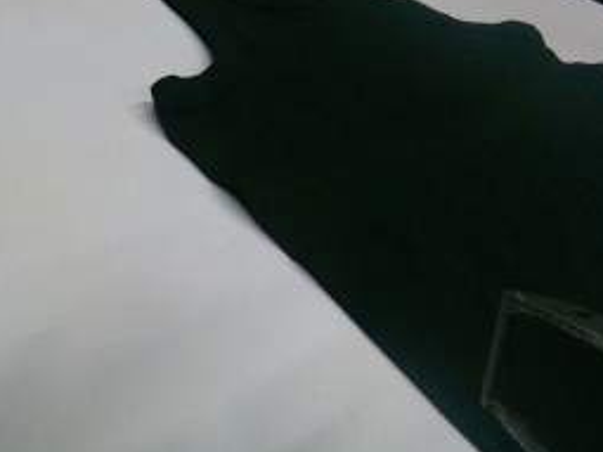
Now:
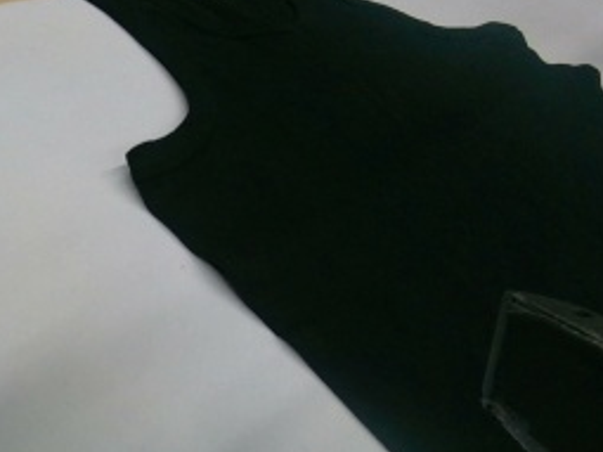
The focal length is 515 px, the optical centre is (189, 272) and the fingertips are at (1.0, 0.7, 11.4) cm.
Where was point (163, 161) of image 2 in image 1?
[186, 99]
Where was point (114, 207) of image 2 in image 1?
[136, 137]
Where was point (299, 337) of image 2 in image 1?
[314, 261]
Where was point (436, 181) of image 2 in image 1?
[453, 143]
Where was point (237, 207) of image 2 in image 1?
[257, 144]
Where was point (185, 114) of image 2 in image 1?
[209, 64]
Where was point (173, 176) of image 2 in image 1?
[195, 113]
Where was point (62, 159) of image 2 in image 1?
[87, 90]
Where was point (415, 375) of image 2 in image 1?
[430, 306]
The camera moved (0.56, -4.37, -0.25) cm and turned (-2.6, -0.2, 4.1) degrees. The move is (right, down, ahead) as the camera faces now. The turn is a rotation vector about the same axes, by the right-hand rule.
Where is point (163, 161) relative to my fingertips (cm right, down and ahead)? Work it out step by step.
Same point in image 1: (186, 99)
Lens distortion: small
Without the rotation = (186, 99) rotated by (2.6, 0.2, -4.1) degrees = (174, 73)
Shift in y = 73 - 161 = -88 px
Pixels from centre = 73 - 272 = -199 px
Depth = (focal length * move down - pixels from centre * move ahead) / shift = (515 * (-4.37) - (-199) * (-0.25)) / (-88) = (-2250.55 - 49.75) / (-88) = -2300.3 / (-88) = 26.1 cm
Right of the camera = (x - centre x) * depth / focal length = (163 - 189) * 26.1 / 515 = -1.3 cm
Down from the camera = (y - centre y) * depth / focal length = (161 - 272) * 26.1 / 515 = -5.6 cm
From the fingertips = (right, down, depth) - fingertips = (-1.3, -5.6, 26.1) - (1.0, 0.7, 11.4) = (-2.3, -6.3, 14.7) cm
Between the fingers? no
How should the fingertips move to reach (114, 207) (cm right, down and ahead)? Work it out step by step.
Same point in image 1: (136, 137)
Lens distortion: small
Without the rotation = (136, 137) rotated by (2.6, 0.2, -4.1) degrees = (127, 116)
Shift in y = 116 - 207 = -91 px
Pixels from centre = 116 - 272 = -156 px
Depth = (focal length * move down - pixels from centre * move ahead) / shift = (515 * (-4.37) - (-156) * (-0.25)) / (-91) = (-2250.55 - 39) / (-91) = -2289.55 / (-91) = 25.2 cm
Right of the camera = (x - centre x) * depth / focal length = (114 - 189) * 25.2 / 515 = -3.7 cm
Down from the camera = (y - centre y) * depth / focal length = (207 - 272) * 25.2 / 515 = -3.2 cm
From the fingertips = (right, down, depth) - fingertips = (-3.7, -3.2, 25.2) - (1.0, 0.7, 11.4) = (-4.7, -3.9, 13.8) cm
Between the fingers? no
